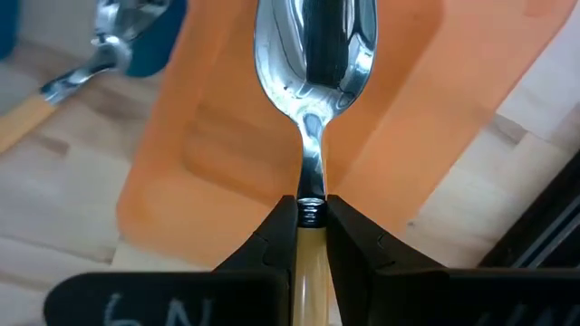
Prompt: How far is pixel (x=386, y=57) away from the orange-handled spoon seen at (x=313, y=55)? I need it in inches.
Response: 3.7

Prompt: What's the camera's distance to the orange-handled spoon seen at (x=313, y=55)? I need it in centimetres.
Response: 10.0

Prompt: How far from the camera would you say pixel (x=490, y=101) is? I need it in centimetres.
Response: 19.1

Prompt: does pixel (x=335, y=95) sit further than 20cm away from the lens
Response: no

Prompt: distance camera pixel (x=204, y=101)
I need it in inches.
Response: 7.0

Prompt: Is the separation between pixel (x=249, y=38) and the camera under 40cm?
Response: yes

